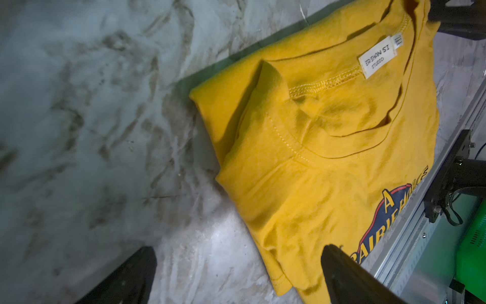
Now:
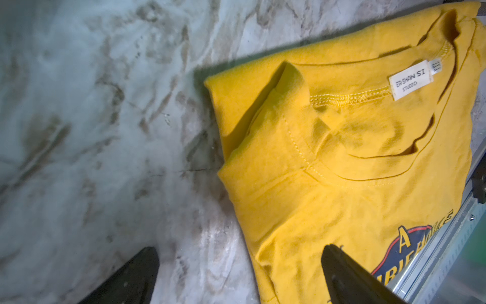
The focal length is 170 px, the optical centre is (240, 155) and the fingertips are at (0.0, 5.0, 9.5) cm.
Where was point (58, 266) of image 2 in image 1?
out of view
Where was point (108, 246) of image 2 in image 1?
[54, 280]
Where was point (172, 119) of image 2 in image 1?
[136, 146]
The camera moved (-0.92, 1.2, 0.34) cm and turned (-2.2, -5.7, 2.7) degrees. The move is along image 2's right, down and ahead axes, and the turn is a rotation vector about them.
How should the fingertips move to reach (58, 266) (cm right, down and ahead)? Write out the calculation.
In image 1: out of view, so can't triangulate
Depth by eye ≈ 7.9 cm
Right of the camera ≈ -8.5 cm
Down from the camera ≈ 4.8 cm
From the fingertips = (right, down, depth) − fingertips = (-8.5, 4.8, 7.9) − (0.0, 5.0, 9.5) = (-8.5, -0.2, -1.6) cm
If I closed now, would that point be between the fingertips? no
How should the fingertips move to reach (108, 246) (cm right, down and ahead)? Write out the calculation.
In image 1: (54, 280)
Lens distortion: small
With the camera's turn undone = (54, 280) rotated by (2.2, 5.7, -2.7) degrees = (97, 267)
Disparity in y = 267 − 246 = 21 px
Pixels from centre = 267 − 155 = 112 px
Depth = (focal length × move down − pixels from centre × move ahead) / disparity = (170 × 1.2 − 112 × 0.34) / 21 = (204 − 38.08) / 21 = 165.92 / 21 = 7.9 cm
Right of the camera ≈ -6.1 cm
Down from the camera ≈ 3.9 cm
From the fingertips = (right, down, depth) − fingertips = (-6.1, 3.9, 7.9) − (0.0, 5.0, 9.5) = (-6.1, -1.1, -1.6) cm
If I closed now, would that point be between the fingertips? no
